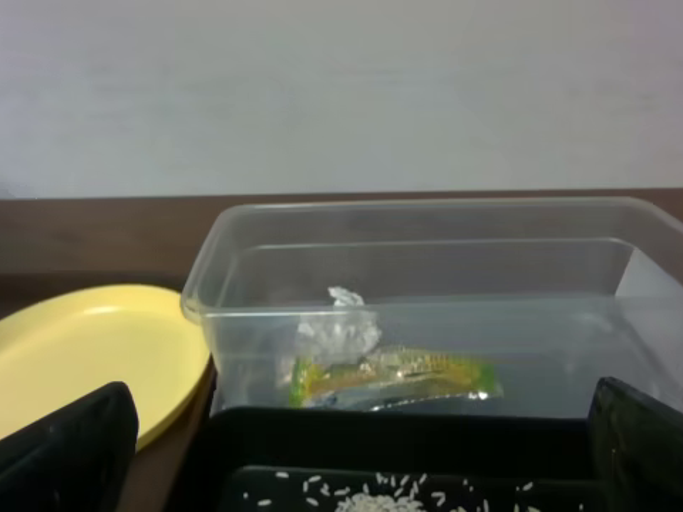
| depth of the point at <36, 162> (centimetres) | 61.0 |
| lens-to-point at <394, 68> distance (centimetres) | 54.4 |
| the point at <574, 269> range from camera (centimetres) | 36.7 |
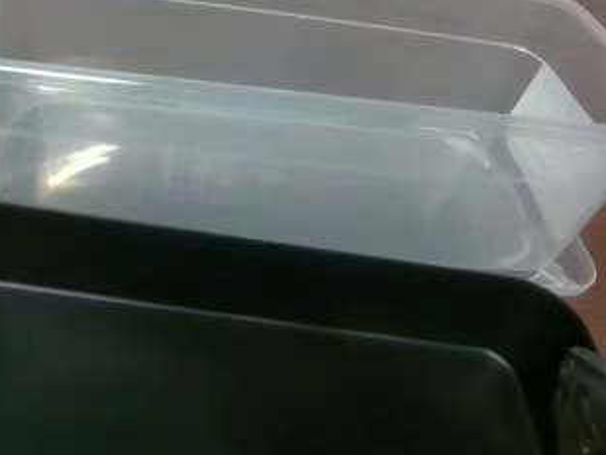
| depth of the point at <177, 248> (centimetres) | 26.0 |
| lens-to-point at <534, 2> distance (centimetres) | 35.9 |
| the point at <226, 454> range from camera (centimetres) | 24.2 |
